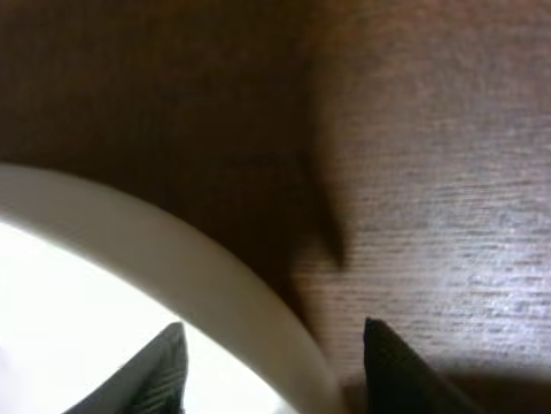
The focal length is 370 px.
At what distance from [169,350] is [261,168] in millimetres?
50

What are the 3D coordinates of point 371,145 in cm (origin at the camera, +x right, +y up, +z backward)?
(2.4, 1.5, -9.3)

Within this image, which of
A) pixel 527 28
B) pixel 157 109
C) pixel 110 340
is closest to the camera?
pixel 527 28

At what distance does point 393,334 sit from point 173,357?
0.049 m

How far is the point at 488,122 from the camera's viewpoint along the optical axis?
0.280ft

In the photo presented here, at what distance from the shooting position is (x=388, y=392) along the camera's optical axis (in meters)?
0.073

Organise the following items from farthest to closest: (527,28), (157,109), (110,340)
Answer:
1. (110,340)
2. (157,109)
3. (527,28)

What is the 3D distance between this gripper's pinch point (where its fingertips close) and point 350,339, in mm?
38

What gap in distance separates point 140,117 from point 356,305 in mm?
83

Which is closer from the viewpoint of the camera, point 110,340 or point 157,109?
point 157,109

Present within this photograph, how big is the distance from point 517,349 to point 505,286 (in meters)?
0.023

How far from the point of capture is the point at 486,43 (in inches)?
3.10

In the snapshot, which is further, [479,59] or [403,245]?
[403,245]

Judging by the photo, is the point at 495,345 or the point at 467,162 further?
the point at 495,345

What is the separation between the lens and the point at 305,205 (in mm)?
103

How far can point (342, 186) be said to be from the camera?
0.098m

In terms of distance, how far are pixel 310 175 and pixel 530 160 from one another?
2.03 inches

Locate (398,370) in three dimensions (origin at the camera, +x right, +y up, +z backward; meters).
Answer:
(0.022, -0.030, -0.068)

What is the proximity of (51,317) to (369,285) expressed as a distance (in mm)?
113

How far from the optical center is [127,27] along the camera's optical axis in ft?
0.297

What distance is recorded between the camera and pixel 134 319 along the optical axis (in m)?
0.126

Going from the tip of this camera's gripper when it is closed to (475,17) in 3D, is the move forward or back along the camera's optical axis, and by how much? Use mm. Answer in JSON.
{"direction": "back", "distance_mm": 18}

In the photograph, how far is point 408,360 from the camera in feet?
0.235

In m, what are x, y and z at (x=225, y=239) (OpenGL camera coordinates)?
(-0.015, -0.010, -0.113)

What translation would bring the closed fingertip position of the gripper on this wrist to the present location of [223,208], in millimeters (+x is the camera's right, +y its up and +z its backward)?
(-13, 34, -13)

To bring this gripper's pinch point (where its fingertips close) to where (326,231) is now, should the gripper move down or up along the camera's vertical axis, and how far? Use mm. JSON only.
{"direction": "up", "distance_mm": 28}

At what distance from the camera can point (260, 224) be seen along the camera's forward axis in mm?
108
